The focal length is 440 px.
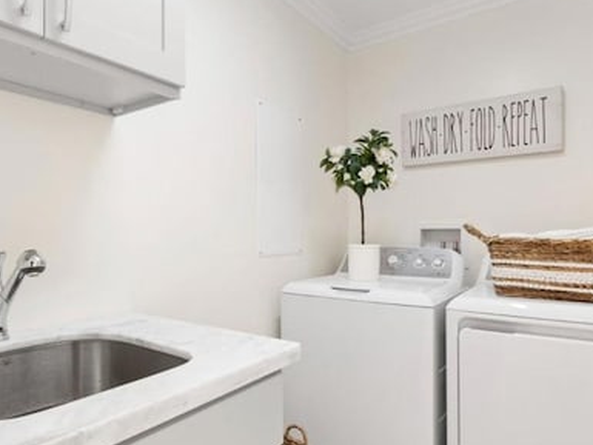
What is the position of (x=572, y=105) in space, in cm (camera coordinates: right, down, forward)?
(131, -56, 225)

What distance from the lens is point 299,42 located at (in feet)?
7.90

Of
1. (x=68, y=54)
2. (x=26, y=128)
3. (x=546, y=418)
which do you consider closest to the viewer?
(x=68, y=54)

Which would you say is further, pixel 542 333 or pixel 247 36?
pixel 247 36

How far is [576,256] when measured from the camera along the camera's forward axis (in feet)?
5.35

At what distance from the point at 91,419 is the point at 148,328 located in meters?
0.59

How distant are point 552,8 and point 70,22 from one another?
231cm

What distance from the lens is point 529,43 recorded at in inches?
92.4

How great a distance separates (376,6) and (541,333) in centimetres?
188

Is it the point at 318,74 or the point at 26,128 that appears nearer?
the point at 26,128

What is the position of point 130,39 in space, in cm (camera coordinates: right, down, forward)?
(-41, -45, 105)

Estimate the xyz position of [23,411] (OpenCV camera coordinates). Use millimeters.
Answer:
(-704, 489, 1048)

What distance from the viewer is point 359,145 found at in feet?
7.22

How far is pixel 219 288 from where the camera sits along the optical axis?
1.79 meters

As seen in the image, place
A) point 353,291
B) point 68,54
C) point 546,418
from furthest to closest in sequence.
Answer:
point 353,291, point 546,418, point 68,54

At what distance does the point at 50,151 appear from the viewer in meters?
1.24

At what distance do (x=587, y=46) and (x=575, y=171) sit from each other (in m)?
0.59

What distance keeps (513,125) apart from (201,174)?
5.33 ft

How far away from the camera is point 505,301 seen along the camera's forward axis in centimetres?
168

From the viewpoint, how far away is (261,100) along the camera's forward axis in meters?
2.09

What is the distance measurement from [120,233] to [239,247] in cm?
60

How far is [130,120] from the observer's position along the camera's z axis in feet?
4.79
